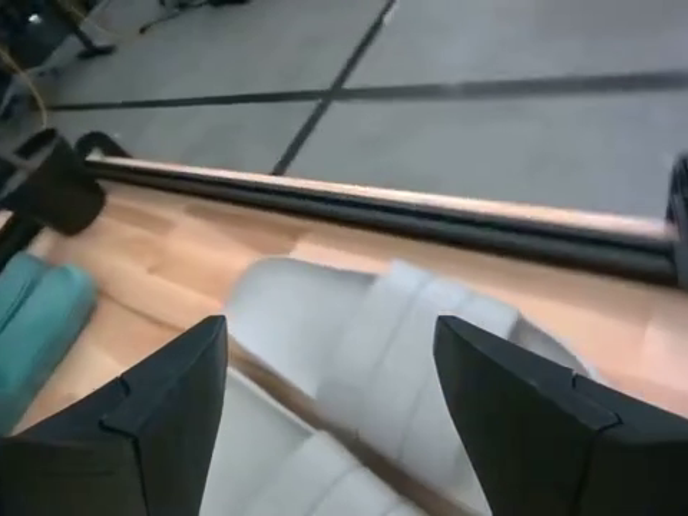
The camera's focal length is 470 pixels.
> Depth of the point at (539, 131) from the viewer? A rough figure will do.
Roughly 151 centimetres
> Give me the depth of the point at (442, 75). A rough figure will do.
Roughly 188 centimetres
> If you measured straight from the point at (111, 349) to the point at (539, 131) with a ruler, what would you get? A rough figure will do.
Roughly 145 centimetres
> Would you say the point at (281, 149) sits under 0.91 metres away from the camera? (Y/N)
N
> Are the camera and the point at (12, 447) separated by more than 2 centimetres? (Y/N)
Y
